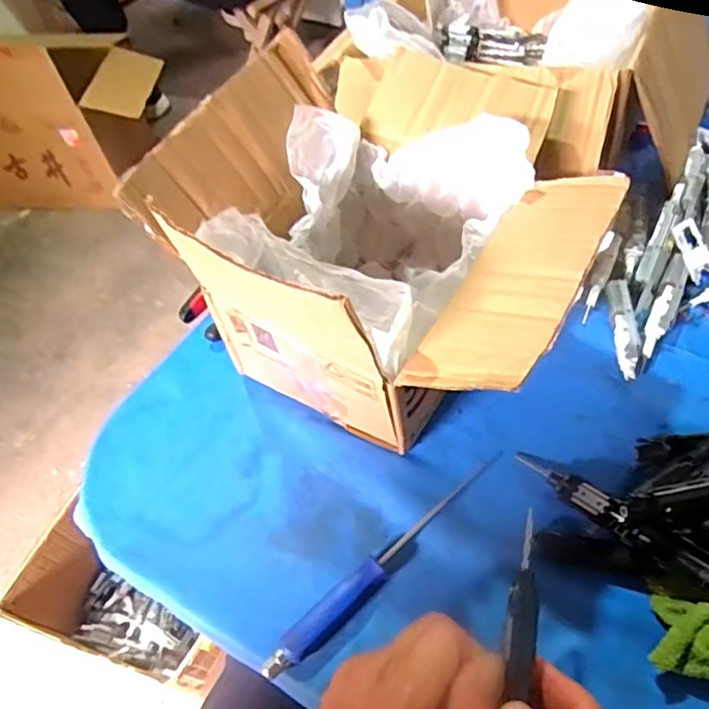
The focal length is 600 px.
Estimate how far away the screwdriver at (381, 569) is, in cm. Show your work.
Edges: (263, 676), (498, 457)
Real span parallel to the image plane ~ 20.9 cm
Apparent span = sqrt((498 - 263)**2 + (676 - 457)**2) = 321 px
Distance = focal length * real span / apparent span = 600 * 20.9 / 321 = 39.1 cm
